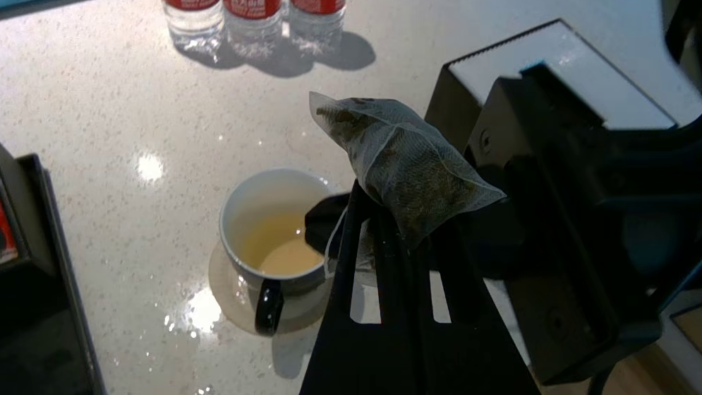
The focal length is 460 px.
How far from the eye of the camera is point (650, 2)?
670 millimetres

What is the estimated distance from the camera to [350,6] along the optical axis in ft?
1.955

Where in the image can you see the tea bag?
[401,171]

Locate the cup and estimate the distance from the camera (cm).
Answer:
(271, 227), 39.1 cm

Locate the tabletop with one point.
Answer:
[116, 87]

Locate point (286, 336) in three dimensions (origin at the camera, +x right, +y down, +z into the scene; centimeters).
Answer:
(-5.3, 11.7, 38.7)

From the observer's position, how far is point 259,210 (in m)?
0.372

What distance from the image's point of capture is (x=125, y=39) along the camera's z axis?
525mm

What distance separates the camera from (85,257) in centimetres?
40.2

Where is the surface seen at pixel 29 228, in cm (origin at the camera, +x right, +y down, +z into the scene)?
(-24.6, 2.4, 35.3)

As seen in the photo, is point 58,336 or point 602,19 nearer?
point 58,336

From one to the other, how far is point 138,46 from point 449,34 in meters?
0.373

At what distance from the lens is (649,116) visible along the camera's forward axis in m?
0.345

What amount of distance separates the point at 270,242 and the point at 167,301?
0.329 feet

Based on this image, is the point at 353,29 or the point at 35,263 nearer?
the point at 35,263

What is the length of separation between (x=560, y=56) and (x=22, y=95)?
1.692 ft

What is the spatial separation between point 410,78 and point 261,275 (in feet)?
1.082

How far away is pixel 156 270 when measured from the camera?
0.404 metres

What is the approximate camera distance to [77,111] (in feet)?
1.548

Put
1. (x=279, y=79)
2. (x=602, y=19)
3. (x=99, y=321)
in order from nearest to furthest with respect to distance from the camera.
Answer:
1. (x=99, y=321)
2. (x=279, y=79)
3. (x=602, y=19)
